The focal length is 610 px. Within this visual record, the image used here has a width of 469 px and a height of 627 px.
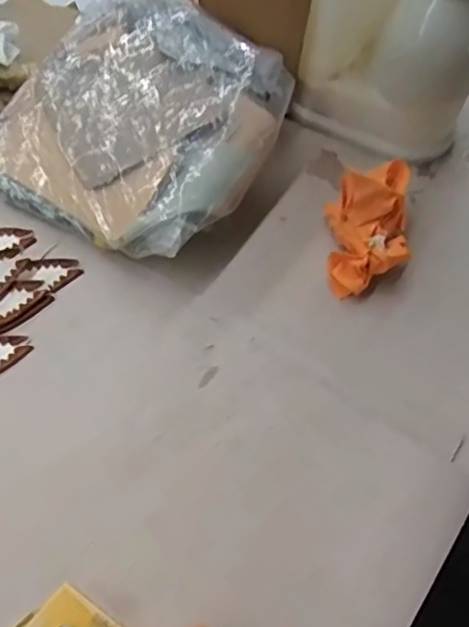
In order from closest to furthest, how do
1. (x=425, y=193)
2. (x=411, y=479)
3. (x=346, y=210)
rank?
(x=411, y=479), (x=346, y=210), (x=425, y=193)

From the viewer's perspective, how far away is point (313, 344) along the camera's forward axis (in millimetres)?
455

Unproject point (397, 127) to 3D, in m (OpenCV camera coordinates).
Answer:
(0.145, -0.162, 0.573)

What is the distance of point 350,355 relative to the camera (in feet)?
1.482

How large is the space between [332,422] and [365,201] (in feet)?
0.557

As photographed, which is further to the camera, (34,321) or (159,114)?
(159,114)

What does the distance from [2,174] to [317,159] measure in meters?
0.268

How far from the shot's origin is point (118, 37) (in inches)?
21.97

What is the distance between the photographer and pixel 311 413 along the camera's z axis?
16.52 inches

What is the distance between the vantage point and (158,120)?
1.628 ft

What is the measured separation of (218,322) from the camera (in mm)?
460

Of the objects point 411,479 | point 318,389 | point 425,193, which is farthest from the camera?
point 425,193

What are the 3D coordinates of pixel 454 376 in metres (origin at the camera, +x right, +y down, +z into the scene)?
(0.166, 0.049, 0.456)

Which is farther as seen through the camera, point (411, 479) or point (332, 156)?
point (332, 156)

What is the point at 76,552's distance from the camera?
0.348 m

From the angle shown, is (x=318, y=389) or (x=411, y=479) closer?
(x=411, y=479)

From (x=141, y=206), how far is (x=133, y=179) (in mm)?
25

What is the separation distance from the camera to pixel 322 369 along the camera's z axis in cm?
44.3

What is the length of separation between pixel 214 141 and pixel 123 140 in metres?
0.072

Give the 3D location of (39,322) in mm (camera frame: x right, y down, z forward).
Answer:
(-142, 8, 446)

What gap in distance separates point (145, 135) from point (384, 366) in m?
0.254

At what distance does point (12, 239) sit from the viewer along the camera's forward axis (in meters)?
0.484

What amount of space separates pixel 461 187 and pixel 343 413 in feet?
0.919
